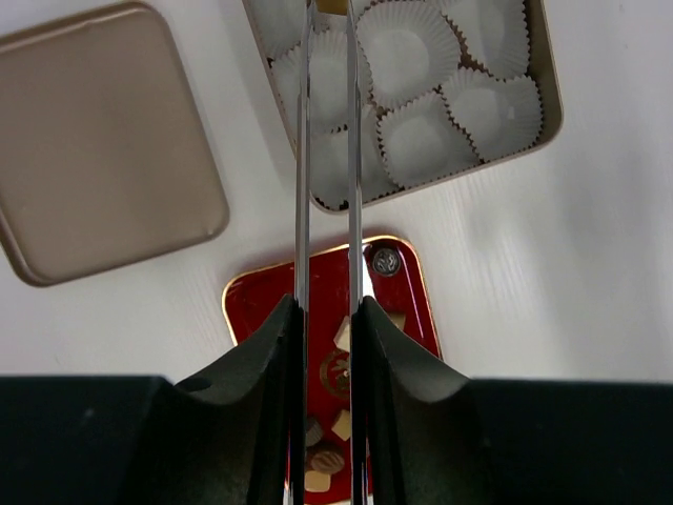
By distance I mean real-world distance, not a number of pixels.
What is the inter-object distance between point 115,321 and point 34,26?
0.236 meters

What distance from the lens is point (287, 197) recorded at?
340mm

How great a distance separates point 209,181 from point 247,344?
0.264 metres

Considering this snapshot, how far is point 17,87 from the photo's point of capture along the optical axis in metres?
0.318

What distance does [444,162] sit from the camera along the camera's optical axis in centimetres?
32.4

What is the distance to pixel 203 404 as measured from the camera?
43 millimetres

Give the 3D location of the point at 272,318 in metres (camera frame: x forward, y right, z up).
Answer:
(0.117, -0.018, -0.018)

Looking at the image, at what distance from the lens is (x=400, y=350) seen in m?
0.093

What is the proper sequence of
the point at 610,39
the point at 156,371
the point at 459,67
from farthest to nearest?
the point at 156,371 > the point at 610,39 > the point at 459,67

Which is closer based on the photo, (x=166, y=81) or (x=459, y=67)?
(x=459, y=67)

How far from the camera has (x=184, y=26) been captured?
30.9cm

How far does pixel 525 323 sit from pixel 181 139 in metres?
0.334

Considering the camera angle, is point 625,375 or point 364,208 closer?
point 364,208

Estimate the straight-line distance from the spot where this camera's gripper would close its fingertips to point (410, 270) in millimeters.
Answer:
211

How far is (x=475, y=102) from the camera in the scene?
30.6 cm

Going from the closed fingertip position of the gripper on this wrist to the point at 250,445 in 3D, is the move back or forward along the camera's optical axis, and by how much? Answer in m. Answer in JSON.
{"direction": "back", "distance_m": 0.088}

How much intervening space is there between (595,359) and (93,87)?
490 millimetres

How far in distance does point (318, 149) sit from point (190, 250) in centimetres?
14.1

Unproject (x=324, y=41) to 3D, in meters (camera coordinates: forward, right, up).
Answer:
(0.286, -0.009, 0.149)

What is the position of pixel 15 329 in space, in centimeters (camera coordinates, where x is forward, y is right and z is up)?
(36.3, -28.6, -6.7)

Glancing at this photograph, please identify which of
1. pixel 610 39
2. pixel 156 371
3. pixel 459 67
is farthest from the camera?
pixel 156 371

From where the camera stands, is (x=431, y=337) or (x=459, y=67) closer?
(x=459, y=67)

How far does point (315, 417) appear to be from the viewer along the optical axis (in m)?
0.384

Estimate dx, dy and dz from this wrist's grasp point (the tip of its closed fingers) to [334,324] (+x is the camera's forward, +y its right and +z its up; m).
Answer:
(0.215, 0.001, -0.043)

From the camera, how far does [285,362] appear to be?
101mm

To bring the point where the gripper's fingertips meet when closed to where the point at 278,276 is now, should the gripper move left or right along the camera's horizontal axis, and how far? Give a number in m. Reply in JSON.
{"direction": "left", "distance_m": 0.047}

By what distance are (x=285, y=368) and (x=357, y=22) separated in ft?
0.850
